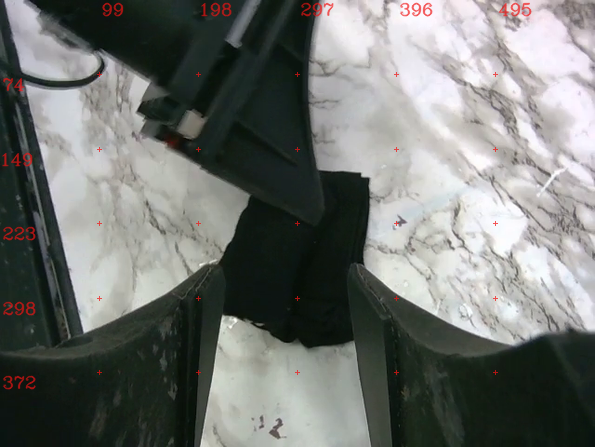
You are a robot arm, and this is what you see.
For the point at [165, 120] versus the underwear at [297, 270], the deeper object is the underwear at [297, 270].
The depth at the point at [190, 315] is ten centimetres.
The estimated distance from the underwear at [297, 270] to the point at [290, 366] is six centimetres.
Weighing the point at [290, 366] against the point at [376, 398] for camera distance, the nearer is the point at [376, 398].
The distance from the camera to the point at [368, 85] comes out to twenty-five centimetres.
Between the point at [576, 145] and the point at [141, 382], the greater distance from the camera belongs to the point at [576, 145].
